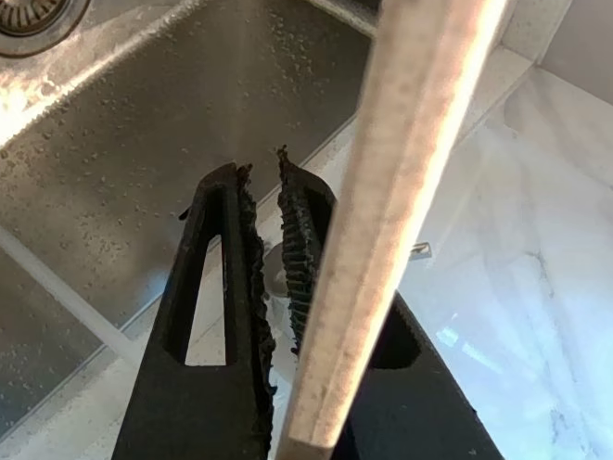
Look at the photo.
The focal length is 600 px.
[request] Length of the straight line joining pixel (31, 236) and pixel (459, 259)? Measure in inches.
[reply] I'd say 14.9 inches.
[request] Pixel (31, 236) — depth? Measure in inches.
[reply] Its depth is about 17.3 inches.
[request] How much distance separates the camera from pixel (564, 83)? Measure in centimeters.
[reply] Maybe 70.1 centimeters.
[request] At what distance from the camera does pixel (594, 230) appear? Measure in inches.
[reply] That's 24.0 inches.
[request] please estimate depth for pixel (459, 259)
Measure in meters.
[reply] 0.577 meters.
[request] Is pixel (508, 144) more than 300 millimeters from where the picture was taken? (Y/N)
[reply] Y
